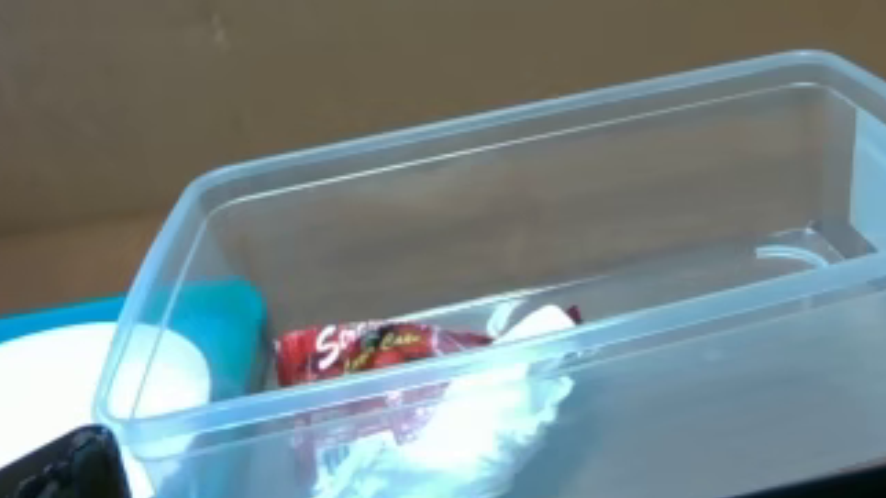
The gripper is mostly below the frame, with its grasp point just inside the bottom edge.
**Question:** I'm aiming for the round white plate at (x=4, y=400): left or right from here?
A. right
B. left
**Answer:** B. left

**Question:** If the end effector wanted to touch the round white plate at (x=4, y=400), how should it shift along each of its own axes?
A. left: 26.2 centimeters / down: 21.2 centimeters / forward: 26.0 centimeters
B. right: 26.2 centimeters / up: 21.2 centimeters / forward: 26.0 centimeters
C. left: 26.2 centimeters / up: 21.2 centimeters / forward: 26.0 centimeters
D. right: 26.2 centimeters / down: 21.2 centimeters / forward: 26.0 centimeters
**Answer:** A. left: 26.2 centimeters / down: 21.2 centimeters / forward: 26.0 centimeters

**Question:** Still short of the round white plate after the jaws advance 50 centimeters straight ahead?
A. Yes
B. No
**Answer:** B. No

